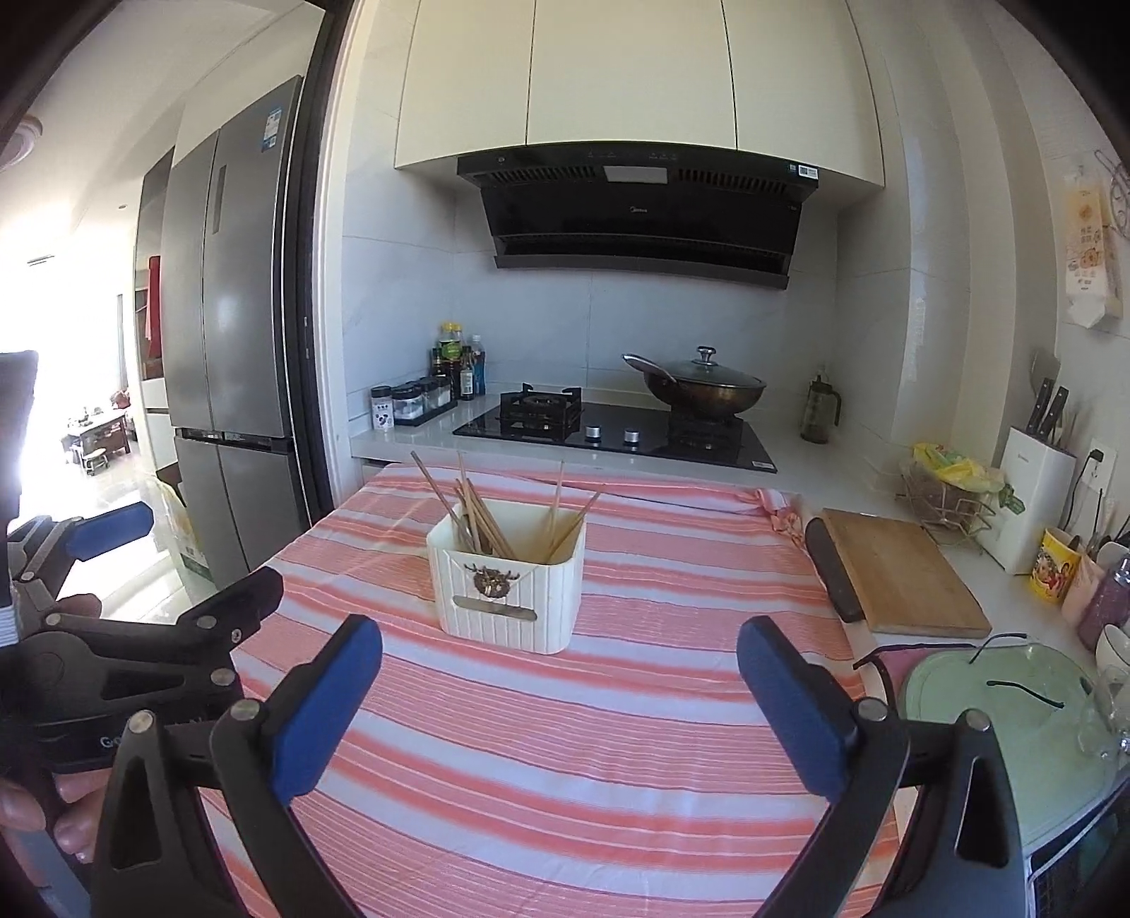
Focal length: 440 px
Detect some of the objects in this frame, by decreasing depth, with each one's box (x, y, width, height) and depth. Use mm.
gray refrigerator: [160, 76, 151, 512], 1132 mm
black gas stove: [453, 385, 324, 87], 1111 mm
black range hood: [457, 141, 362, 148], 935 mm
wooden cutting board: [822, 509, 170, 129], 453 mm
white plastic basket: [427, 500, 159, 154], 447 mm

